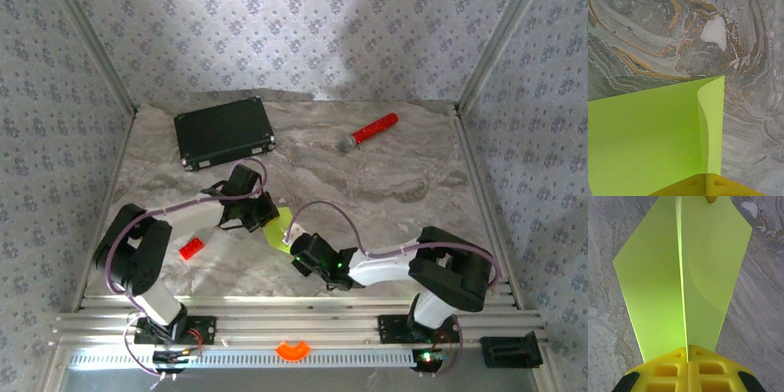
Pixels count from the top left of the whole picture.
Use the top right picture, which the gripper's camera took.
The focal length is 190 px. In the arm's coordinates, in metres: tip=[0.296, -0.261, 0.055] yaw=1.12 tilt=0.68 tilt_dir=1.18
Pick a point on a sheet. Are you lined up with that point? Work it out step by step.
Sheet: pixel (643, 143)
Spot straight below the gripper: (670, 153)
Gap right in the picture ~ -0.015 m
Gap up in the picture ~ 0.013 m
Picture right, in the arm's axes = (cos(yaw), sin(yaw)) = (cos(1.12), sin(1.12)) = (0.436, 0.900)
Picture up, in the arm's axes = (-sin(yaw), cos(yaw)) = (-0.900, 0.436)
Move = gap right * picture right + gap up * picture up = -0.015 * (0.436, 0.900) + 0.013 * (-0.900, 0.436) = (-0.018, -0.008) m
Goal = tip + move = (0.296, -0.261) + (-0.018, -0.008) = (0.278, -0.269) m
Length of the move = sqrt((-0.018)**2 + (-0.008)**2) = 0.01970 m
Lined up (within 0.02 m)? 0.01970 < 0.02, so yes
